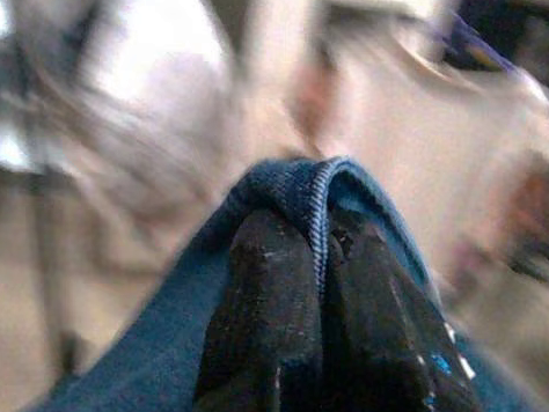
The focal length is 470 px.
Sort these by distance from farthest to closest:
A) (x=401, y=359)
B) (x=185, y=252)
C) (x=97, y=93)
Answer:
(x=97, y=93)
(x=185, y=252)
(x=401, y=359)

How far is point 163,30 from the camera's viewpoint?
0.51 meters

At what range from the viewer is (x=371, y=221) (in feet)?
0.28

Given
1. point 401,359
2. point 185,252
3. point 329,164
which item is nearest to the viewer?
point 401,359

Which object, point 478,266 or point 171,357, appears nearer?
point 171,357

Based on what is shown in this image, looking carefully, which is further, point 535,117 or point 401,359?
point 535,117

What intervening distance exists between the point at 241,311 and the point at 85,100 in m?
0.55

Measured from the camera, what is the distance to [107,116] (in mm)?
547

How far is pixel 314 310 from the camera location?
63 mm

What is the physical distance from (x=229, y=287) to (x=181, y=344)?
0.112ft

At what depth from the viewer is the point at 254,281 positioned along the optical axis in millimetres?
66

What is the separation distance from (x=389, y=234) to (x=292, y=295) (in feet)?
0.15

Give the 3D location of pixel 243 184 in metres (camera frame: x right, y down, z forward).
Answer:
(-0.007, -0.005, 0.104)

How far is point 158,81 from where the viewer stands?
1.735 ft

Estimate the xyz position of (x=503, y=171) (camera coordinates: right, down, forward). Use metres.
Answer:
(0.315, -0.047, 0.650)

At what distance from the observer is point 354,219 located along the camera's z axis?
0.08m

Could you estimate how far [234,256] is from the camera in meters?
0.07

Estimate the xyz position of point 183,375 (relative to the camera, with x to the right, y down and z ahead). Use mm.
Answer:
(-17, 32, 89)

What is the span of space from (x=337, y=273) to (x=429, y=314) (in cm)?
1.4

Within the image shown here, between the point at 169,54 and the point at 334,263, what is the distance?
1.608ft

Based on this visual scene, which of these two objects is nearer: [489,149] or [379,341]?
[379,341]

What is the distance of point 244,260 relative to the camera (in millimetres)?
70
